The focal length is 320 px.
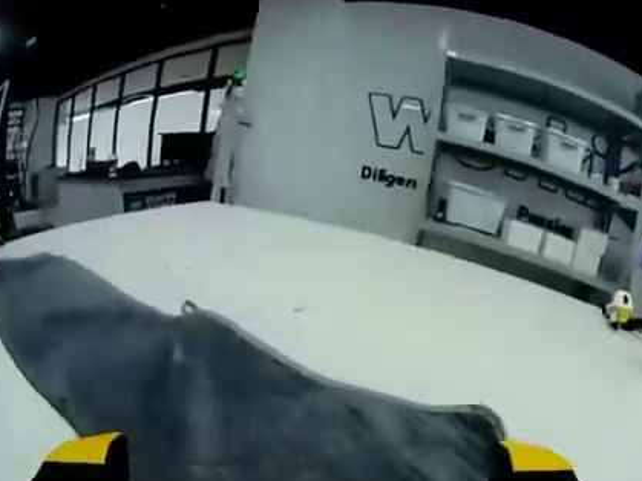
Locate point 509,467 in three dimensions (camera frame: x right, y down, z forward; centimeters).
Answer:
(6.0, 6.6, 6.8)

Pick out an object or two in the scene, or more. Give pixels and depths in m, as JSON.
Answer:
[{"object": "towel", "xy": [253, 443], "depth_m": 0.179}, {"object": "lettered wall", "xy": [406, 129], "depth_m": 2.470}]

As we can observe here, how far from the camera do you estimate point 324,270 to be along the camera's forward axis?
58.2cm

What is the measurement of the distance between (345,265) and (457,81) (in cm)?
231.6

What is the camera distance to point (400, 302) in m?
0.49

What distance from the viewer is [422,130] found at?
242.6cm

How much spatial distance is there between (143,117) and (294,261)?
4.73 m

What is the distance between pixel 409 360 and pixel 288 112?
8.854ft

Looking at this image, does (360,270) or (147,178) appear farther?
(147,178)

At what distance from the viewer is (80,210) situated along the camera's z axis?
7.194 feet

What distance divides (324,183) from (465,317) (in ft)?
7.77

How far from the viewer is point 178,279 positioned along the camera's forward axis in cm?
44.7

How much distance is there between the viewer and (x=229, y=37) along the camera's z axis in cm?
327.1

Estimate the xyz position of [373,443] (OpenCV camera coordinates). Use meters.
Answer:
(0.039, 0.141, 0.195)

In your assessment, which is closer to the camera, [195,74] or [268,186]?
[268,186]

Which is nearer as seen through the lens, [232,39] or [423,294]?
[423,294]

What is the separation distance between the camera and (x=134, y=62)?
383.4cm

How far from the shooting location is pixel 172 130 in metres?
3.92
